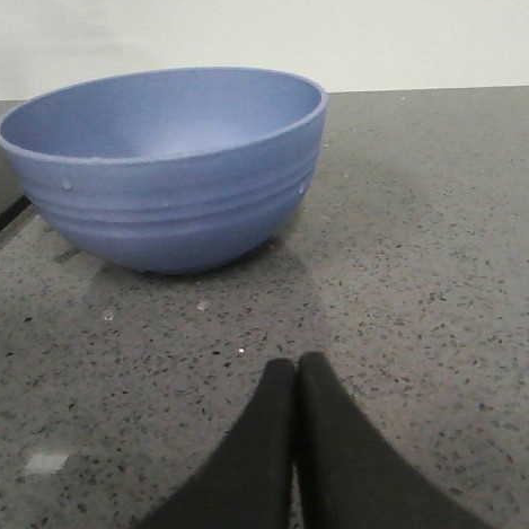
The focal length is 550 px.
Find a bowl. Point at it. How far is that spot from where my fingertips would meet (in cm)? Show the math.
Where the fingertips would meet: pixel (301, 396), depth ≈ 11.7 cm
Bowl: pixel (162, 170), depth ≈ 19.5 cm
Forward = object depth − fingertip depth = 19.5 − 11.7 = 7.8 cm
Right of the fingertips ≈ -4.9 cm
Down from the fingertips ≈ -5.9 cm
Total distance = √(forward² + right² + down²) = √(7.8² + (-4.9)² + (-5.9)²) = 10.9 cm
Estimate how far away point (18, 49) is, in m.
0.538
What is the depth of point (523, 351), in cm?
20.9
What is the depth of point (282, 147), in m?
0.215
